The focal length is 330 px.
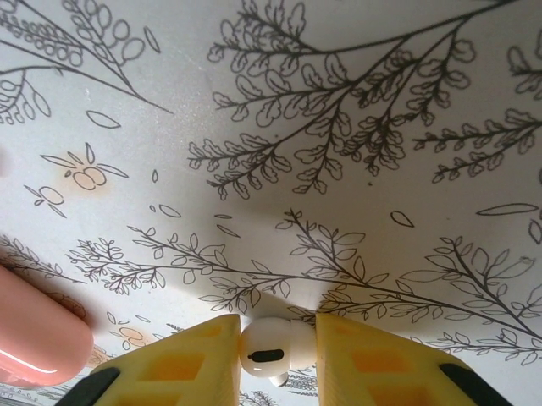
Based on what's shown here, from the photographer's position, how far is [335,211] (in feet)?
0.220

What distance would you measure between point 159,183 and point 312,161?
3.3 cm

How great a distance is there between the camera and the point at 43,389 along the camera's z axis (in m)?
0.189

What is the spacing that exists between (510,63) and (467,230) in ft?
0.103

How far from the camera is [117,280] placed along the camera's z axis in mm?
99

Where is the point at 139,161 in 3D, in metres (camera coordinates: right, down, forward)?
(-0.028, -0.008, 0.068)

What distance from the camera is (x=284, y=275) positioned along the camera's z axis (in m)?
0.083

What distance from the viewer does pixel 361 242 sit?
0.233 ft

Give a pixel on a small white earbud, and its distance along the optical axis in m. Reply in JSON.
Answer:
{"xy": [273, 348], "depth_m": 0.084}

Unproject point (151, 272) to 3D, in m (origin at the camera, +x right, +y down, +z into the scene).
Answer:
(-0.034, 0.020, 0.093)

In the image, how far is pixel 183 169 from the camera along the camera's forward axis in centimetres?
6.7

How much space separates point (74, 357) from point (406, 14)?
13.0 centimetres

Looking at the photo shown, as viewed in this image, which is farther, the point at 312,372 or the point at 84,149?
the point at 312,372

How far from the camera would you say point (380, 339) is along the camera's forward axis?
7.3 centimetres

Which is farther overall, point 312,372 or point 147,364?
point 312,372

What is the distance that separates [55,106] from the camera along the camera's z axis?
0.207ft

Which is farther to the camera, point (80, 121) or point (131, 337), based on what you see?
point (131, 337)

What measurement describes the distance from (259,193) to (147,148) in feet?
0.078
